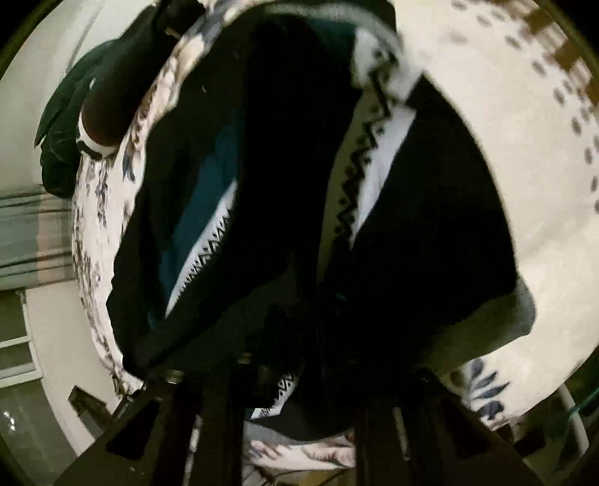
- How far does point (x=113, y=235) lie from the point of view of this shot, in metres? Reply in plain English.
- From the lens, point (x=113, y=235) is about 0.345 metres away.
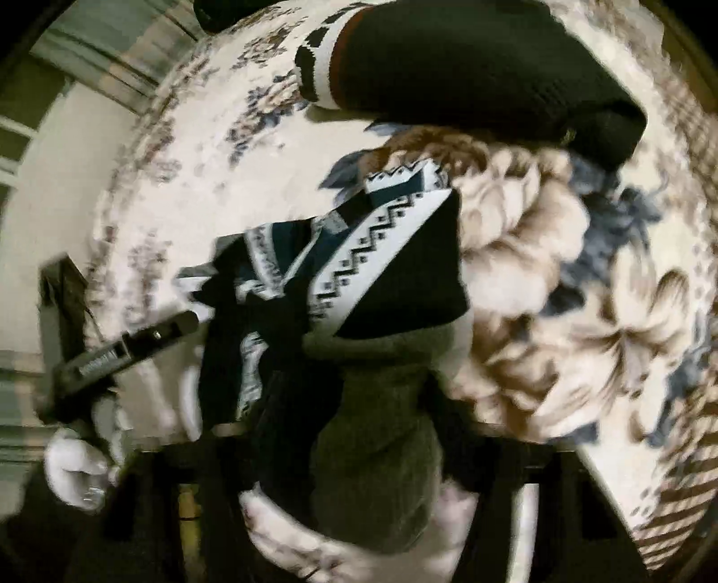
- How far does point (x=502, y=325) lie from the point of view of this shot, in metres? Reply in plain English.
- From the lens, point (x=502, y=325) is about 0.175 metres away.
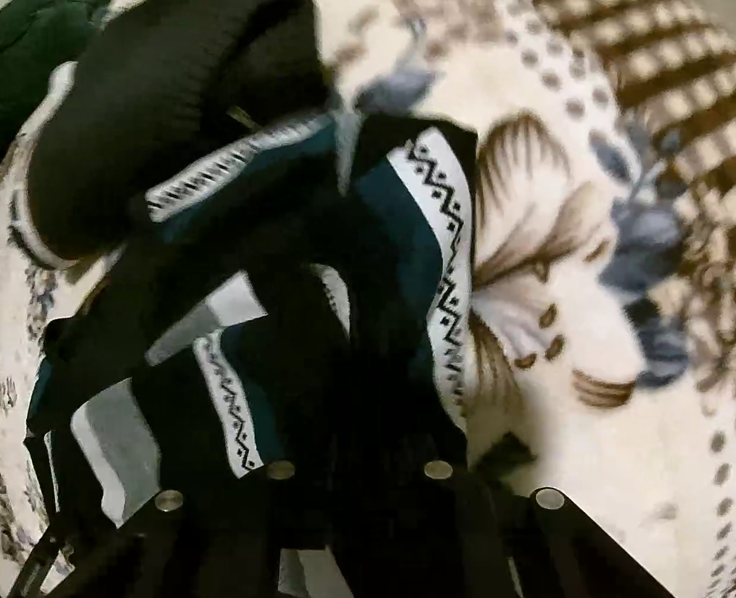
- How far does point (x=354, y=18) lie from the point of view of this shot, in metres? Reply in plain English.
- From the lens, point (x=354, y=18) is about 0.207 metres away.
